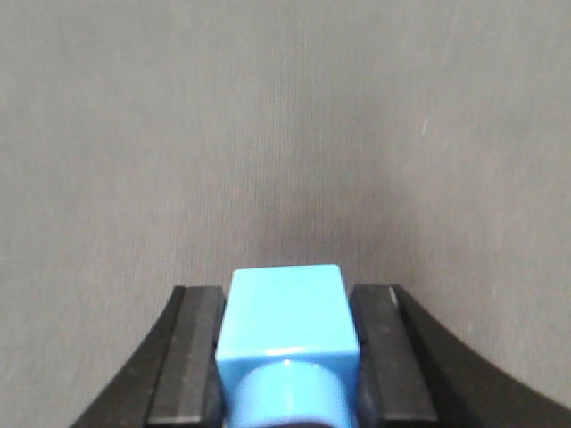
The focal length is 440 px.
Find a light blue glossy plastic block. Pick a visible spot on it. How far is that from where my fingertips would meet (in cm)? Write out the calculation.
Where the fingertips would meet: at (286, 311), depth ≈ 12.0 cm
Light blue glossy plastic block: at (288, 349), depth ≈ 8.5 cm
Forward = object depth − fingertip depth = 8.5 − 12.0 = -3.5 cm
Right of the fingertips ≈ 0.0 cm
Down from the fingertips ≈ -0.2 cm
Straight-line distance = √(forward² + right² + down²) = √((-3.5)² + 0.0² + (-0.2)²) = 3.5 cm
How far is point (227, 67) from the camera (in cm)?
33.6
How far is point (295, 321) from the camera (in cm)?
9.2
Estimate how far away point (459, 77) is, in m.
0.32
